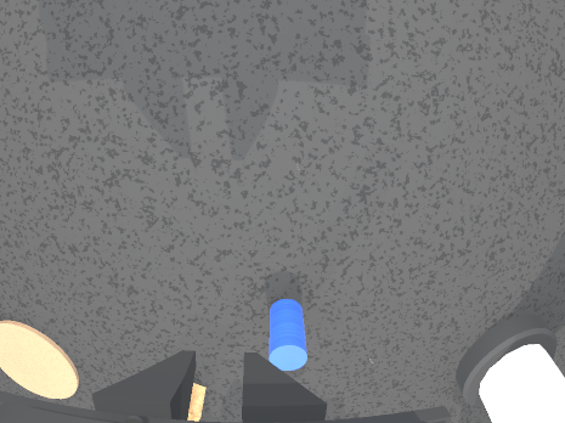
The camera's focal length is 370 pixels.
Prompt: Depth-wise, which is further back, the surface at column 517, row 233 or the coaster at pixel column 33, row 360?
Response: Measured from the camera, the farther of the surface at column 517, row 233 and the coaster at pixel column 33, row 360 is the coaster at pixel column 33, row 360.

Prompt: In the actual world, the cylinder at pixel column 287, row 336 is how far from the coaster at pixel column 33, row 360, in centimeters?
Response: The distance from the cylinder at pixel column 287, row 336 to the coaster at pixel column 33, row 360 is 21.9 cm.

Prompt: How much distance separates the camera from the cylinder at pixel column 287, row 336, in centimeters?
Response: The camera sees the cylinder at pixel column 287, row 336 at a depth of 19.0 cm.

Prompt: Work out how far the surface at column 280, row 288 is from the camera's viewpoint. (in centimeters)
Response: From where the picture was taken, the surface at column 280, row 288 is about 21.7 cm away.

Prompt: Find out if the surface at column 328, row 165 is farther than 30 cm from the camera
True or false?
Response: false

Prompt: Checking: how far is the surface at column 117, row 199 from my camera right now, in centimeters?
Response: The surface at column 117, row 199 is at a depth of 19.1 cm.

